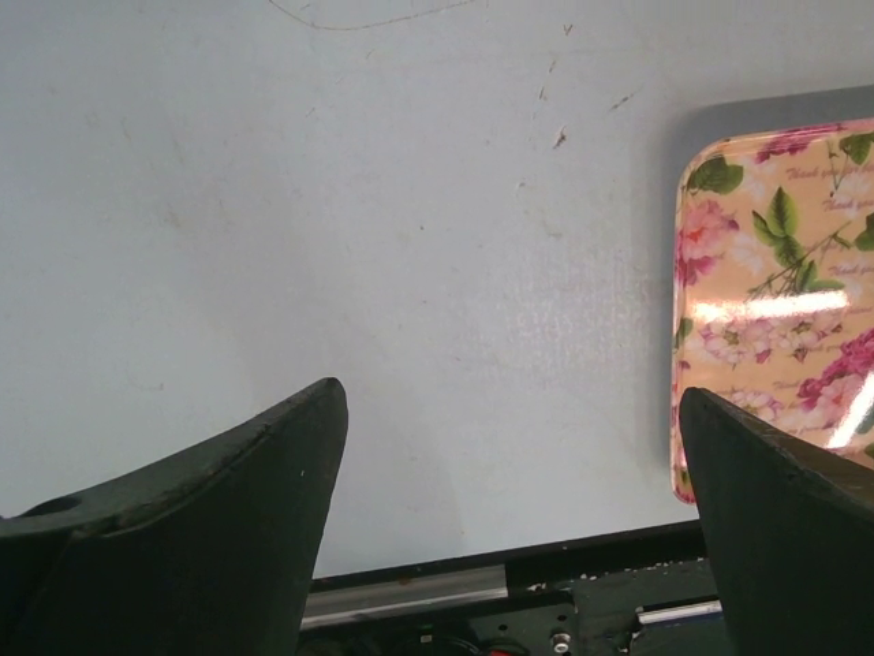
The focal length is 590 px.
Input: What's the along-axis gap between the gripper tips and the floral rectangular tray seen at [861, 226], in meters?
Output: 0.139 meters
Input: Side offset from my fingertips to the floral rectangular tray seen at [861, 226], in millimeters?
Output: right by 172 millimeters
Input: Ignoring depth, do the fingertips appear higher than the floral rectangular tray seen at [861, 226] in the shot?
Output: no
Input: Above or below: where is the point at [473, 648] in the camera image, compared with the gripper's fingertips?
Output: below
